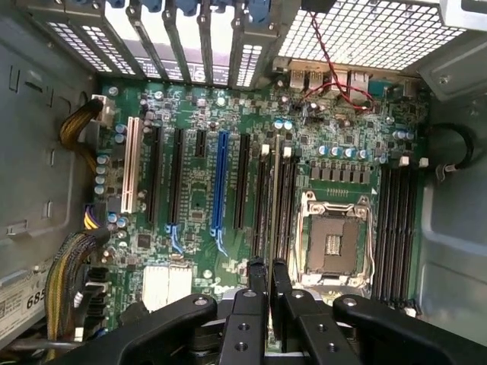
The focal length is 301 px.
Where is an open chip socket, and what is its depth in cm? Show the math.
Pixel: (332, 243)
Edge pixels: (296, 235), (371, 242)
Size in pixels = sqrt((371 - 296)^2 + (242 - 235)^2) = 75 px
Real size: about 7.8 cm
Distance from the camera = focal length * real size / size in pixels = 301 * 7.8 / 75 = 31.3 cm
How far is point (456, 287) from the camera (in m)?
0.255
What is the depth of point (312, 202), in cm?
29.1
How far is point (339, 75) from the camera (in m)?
0.266
